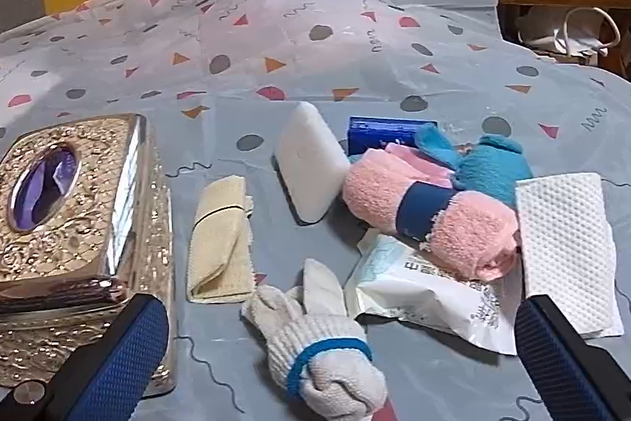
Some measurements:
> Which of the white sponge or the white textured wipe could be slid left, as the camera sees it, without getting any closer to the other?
the white sponge
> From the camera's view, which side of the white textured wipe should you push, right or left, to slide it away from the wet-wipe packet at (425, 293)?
left
